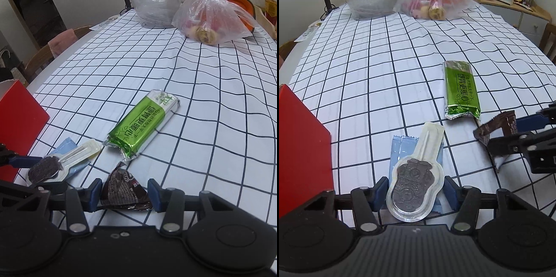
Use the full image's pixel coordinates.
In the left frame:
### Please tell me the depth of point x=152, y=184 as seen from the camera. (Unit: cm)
11.6 cm.

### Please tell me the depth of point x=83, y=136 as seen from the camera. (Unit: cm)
24.1 cm.

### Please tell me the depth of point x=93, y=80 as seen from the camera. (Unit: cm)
32.9 cm.

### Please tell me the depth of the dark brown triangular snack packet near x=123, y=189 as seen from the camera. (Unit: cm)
13.3 cm.

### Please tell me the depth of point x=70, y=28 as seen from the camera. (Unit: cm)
93.6 cm.

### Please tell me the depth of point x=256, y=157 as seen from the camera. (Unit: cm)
16.2 cm.

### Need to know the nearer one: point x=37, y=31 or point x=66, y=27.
Point x=66, y=27.

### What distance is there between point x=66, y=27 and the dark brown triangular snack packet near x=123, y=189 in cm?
134.5 cm.

